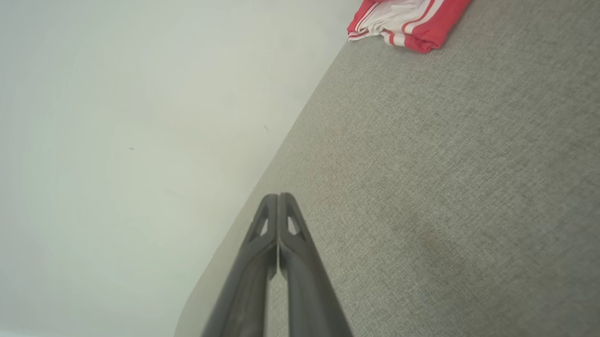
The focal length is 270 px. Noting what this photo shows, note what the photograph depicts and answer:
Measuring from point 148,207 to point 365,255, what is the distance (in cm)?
64.1

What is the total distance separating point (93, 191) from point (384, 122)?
0.70 metres

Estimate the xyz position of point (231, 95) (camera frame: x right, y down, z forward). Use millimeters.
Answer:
(-147, -158, 584)

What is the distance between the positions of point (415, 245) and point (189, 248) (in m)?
0.71

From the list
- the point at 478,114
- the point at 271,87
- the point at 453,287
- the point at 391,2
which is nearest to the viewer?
the point at 453,287

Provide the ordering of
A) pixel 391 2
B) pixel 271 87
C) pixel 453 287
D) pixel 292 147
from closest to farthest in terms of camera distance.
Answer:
pixel 453 287
pixel 391 2
pixel 292 147
pixel 271 87

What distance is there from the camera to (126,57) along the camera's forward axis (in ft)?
1.71

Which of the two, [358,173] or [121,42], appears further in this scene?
[121,42]

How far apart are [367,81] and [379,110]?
6.6cm

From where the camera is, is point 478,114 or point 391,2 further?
point 391,2

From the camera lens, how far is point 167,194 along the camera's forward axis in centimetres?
65.3

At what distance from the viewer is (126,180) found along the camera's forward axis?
621mm

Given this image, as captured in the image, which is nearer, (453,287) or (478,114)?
(453,287)

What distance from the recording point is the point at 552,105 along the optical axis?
13.9 centimetres

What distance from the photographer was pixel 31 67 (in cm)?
48.2

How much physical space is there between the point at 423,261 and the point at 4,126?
79.6 cm

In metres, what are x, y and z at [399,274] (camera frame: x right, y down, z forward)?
(0.063, 0.068, 0.166)

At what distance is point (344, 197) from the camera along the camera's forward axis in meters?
0.25

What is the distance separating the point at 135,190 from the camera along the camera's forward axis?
24.97 inches

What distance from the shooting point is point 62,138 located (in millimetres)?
558

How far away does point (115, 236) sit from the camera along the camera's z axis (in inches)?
26.59

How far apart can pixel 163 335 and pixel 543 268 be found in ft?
3.60

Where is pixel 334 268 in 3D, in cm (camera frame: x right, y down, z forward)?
(2.9, 8.3, 21.6)
